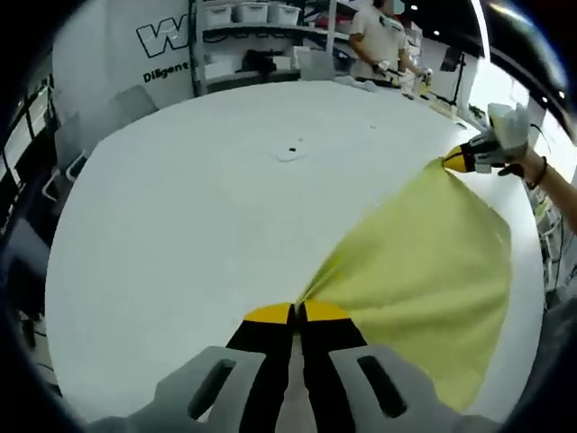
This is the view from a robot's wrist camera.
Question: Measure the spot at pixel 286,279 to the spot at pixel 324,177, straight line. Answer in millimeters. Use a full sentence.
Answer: The Euclidean distance from the spot at pixel 286,279 to the spot at pixel 324,177 measures 139 millimeters.

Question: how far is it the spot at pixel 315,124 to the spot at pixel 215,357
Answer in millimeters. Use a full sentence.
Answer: As the crow flies, the spot at pixel 315,124 to the spot at pixel 215,357 is 393 millimeters.

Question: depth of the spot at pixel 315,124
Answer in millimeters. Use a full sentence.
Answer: The camera is separated from the spot at pixel 315,124 by 355 millimeters.

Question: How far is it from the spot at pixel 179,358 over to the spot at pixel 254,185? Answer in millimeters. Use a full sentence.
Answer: The segment joining the spot at pixel 179,358 and the spot at pixel 254,185 has a length of 193 millimeters.

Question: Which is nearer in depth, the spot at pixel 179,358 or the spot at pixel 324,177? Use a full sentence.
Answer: Between the spot at pixel 179,358 and the spot at pixel 324,177, the lens is nearest to the spot at pixel 179,358.

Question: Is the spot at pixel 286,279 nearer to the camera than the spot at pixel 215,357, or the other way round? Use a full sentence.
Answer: Measured from the camera, the closer of the spot at pixel 215,357 and the spot at pixel 286,279 is the spot at pixel 215,357.

